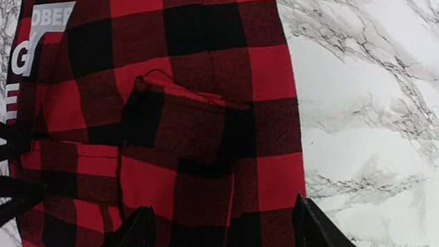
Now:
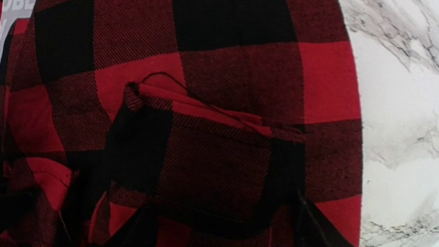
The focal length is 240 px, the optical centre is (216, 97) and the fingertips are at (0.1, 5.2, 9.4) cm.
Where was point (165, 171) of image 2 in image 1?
[159, 130]
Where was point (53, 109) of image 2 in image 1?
[81, 96]
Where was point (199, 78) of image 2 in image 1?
[181, 72]
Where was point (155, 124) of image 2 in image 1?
[155, 100]
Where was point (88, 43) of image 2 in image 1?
[109, 51]
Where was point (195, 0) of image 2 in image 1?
[179, 22]
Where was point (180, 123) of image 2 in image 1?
[169, 100]
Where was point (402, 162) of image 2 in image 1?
[341, 130]
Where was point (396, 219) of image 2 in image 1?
[341, 175]
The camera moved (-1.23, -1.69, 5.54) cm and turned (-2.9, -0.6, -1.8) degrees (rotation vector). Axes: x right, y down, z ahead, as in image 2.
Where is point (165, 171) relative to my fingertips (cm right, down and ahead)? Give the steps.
In image 1: (159, 130)
Lens distortion: small
Without the rotation = (159, 130) rotated by (2.9, 0.6, 1.8) degrees = (161, 116)
Parallax in y = 116 - 171 = -55 px
Pixels from centre = 116 - 97 = 19 px
Depth = (focal length · move down - pixels from centre · move ahead) / parallax = (240 · (-1.69) - 19 · 5.54) / (-55) = (-405.6 - 105.26) / (-55) = -510.86 / (-55) = 9.3 cm
Right of the camera ≈ -2.1 cm
Down from the camera ≈ 3.0 cm
Offset = (right, down, depth) - fingertips = (-2.1, 3.0, 9.3) - (0.1, 5.2, 9.4) = (-2.2, -2.2, -0.1) cm
Is that point where the fingertips would close? no
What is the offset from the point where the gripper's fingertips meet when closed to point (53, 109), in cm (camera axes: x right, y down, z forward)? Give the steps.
In image 1: (81, 96)
Lens distortion: too large to triangulate
Depth ≈ 10.3 cm
Right of the camera ≈ -8.4 cm
Down from the camera ≈ 0.6 cm
Offset = (right, down, depth) - fingertips = (-8.4, 0.6, 10.3) - (0.1, 5.2, 9.4) = (-8.5, -4.6, 0.9) cm
Is that point where the fingertips would close? no
